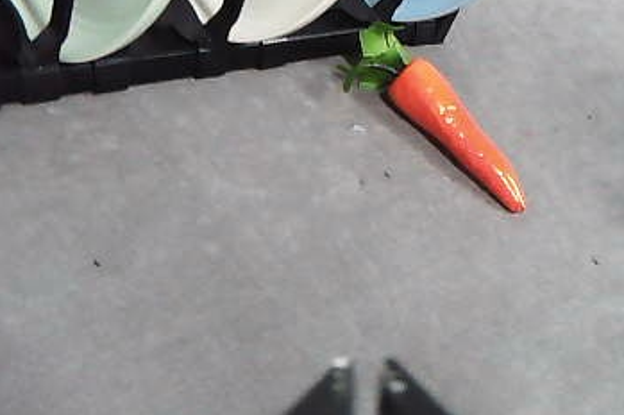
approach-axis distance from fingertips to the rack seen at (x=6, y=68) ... 35.5cm
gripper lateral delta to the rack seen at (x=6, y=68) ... left: 20.7cm
